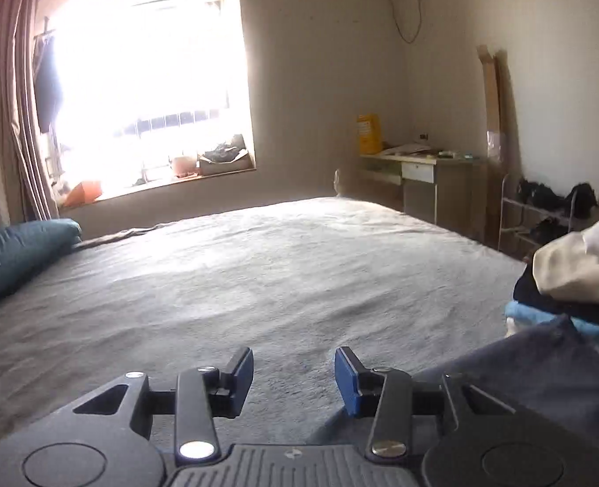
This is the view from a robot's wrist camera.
Between pixel column 91, row 208 and pixel column 324, row 225, the one lying at greater depth is pixel column 91, row 208.
Between pixel column 484, row 215 and pixel column 414, row 88, the one lying at greater depth is pixel column 414, row 88.
Along the camera's viewing axis, pixel column 281, row 189 is 2.07 meters out.
The 3D distance between pixel column 324, row 225 and pixel column 91, row 208 comes to 1.59 meters.
The actual distance between pixel column 190, row 209 and pixel column 421, row 142 is close to 1.56 meters.
The z-distance from the camera to pixel column 421, row 142 is 2.01 meters.
